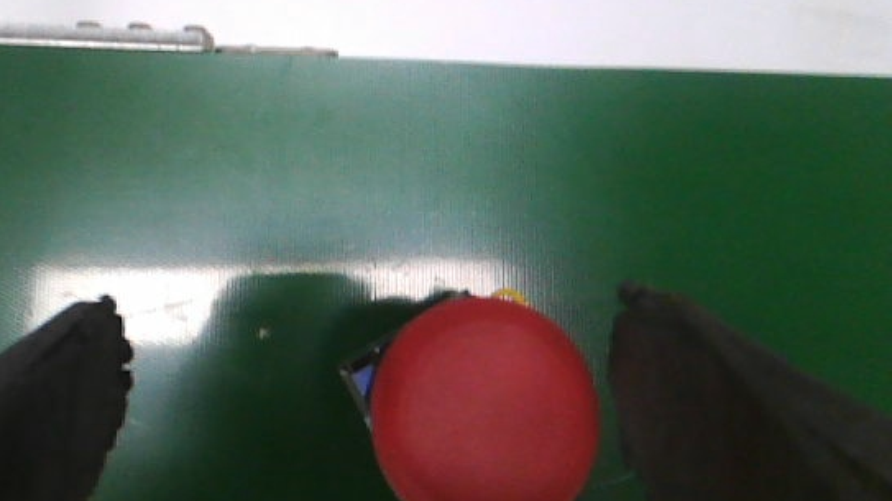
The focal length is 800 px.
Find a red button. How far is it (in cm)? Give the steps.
Position in the image: (485, 406)
Endpoints: (372, 419), (597, 419)
Apparent size = 597 - 372 = 225 px
Real size ≈ 3.7 cm
Distance from the camera = focal length × real size / apparent size = 800 × 3.7 / 225 = 13.2 cm
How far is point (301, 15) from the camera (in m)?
0.286
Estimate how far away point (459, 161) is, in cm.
21.4
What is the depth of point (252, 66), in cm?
21.4
